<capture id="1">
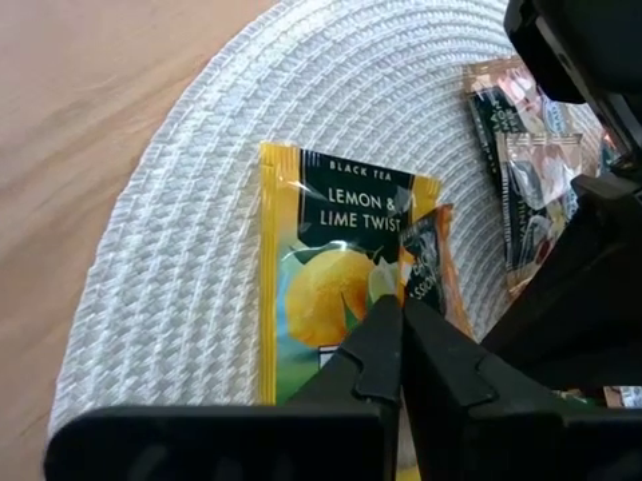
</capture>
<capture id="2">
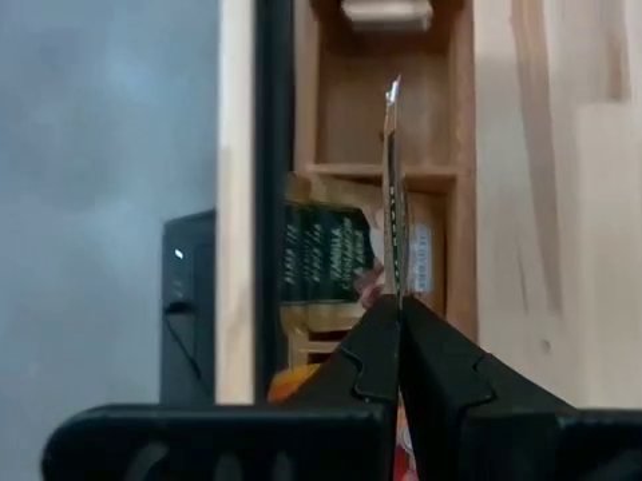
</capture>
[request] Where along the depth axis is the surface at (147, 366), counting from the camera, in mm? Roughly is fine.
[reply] 1108mm
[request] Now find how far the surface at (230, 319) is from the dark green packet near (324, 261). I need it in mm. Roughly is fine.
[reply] 83mm
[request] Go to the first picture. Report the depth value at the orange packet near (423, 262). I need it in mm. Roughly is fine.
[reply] 143mm
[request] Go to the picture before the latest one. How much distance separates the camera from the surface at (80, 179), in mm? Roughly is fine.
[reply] 102mm
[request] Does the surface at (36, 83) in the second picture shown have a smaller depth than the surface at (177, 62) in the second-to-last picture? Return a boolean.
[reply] false
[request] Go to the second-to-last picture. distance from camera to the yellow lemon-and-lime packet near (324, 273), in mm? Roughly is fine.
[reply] 124mm
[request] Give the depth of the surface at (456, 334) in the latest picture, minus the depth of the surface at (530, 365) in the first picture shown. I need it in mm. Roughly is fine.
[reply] -52mm
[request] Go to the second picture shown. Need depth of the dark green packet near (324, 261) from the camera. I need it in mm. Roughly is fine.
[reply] 180mm
